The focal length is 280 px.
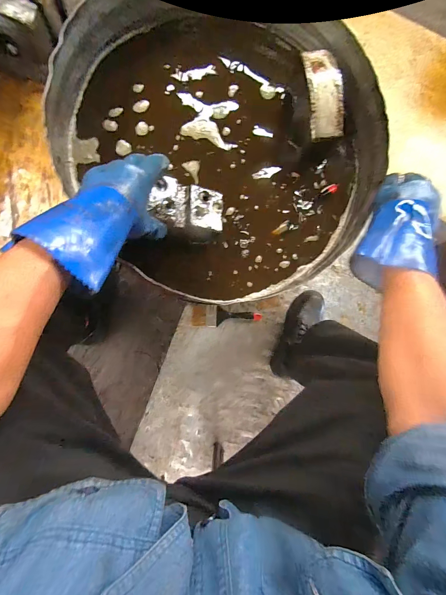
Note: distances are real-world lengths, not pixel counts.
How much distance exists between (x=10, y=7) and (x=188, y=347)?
2.988ft

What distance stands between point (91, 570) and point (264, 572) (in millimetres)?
133

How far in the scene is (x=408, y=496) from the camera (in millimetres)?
234

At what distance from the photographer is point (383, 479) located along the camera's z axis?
0.259 meters

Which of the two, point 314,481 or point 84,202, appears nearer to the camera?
point 84,202

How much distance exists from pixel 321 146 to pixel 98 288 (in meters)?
0.568

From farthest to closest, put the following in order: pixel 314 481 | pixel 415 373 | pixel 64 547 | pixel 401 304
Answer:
pixel 314 481, pixel 401 304, pixel 415 373, pixel 64 547

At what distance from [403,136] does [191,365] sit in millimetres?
1151

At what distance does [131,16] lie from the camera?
50.3cm

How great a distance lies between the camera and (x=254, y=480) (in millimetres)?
395

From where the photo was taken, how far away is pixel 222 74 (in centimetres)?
56.1

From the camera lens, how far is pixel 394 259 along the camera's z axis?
1.155 ft

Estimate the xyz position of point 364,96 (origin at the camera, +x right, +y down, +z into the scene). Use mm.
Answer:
(274, -390, 541)

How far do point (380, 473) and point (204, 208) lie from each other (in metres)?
0.410

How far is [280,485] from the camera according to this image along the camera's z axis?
1.252 feet

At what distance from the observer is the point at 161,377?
78.7cm

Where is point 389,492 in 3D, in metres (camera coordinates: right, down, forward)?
(0.149, 0.175, 0.250)

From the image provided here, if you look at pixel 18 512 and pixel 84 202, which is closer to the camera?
pixel 18 512

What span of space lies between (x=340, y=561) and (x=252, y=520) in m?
0.083

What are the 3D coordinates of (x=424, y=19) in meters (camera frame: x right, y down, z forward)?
(0.888, -1.225, 1.228)

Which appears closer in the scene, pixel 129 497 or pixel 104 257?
pixel 129 497

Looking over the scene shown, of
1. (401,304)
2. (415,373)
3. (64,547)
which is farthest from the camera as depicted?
(401,304)

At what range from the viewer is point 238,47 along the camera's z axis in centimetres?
57.3
